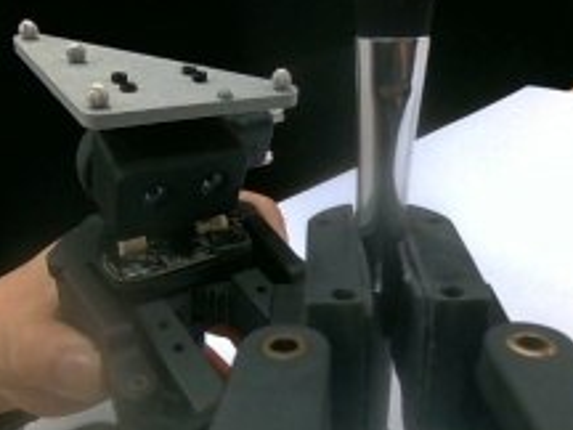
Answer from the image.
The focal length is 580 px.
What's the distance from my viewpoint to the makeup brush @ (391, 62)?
Roughly 8.0 centimetres
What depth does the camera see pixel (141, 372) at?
Roughly 15.0 centimetres
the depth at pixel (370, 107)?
Roughly 8.4 centimetres
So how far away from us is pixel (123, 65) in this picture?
Roughly 18.7 centimetres
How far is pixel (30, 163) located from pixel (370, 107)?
Roughly 117.8 centimetres
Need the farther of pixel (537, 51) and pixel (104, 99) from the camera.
Pixel (537, 51)
